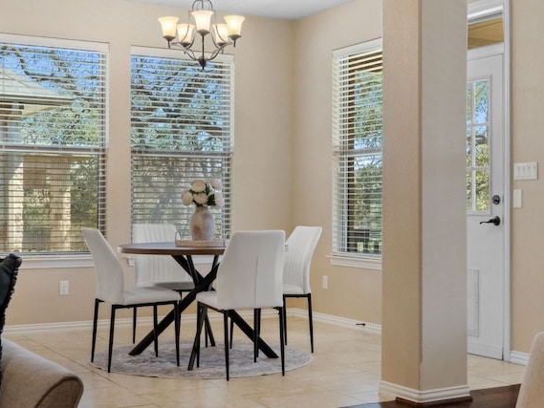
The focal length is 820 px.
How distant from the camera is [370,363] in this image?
5304 millimetres

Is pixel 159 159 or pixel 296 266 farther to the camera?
pixel 159 159

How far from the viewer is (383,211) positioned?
4.30 m

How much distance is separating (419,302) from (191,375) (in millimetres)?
1541

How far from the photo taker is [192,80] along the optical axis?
7.14m

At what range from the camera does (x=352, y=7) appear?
271 inches

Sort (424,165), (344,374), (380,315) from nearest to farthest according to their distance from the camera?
1. (424,165)
2. (344,374)
3. (380,315)

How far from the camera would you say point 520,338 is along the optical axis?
5163mm

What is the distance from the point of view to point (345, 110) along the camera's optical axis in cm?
700

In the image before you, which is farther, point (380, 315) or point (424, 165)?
point (380, 315)

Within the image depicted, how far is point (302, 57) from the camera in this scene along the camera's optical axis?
296 inches

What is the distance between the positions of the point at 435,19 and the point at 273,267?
1704mm

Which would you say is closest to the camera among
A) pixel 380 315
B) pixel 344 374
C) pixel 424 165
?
pixel 424 165

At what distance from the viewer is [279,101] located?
7.55 meters

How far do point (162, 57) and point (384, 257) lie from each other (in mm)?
3454

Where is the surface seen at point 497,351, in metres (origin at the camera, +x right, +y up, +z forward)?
(1.48, -0.96, 5.34)

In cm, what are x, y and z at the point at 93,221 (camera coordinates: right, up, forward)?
(-148, -14, 673)

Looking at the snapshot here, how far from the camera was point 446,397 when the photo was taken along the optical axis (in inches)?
163

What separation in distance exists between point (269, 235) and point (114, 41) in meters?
2.83

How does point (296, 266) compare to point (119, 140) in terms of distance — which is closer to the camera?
point (296, 266)

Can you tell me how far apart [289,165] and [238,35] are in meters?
2.32

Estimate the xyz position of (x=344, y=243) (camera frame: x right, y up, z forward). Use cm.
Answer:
(63, -34, 706)

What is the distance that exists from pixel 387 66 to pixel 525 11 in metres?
1.39
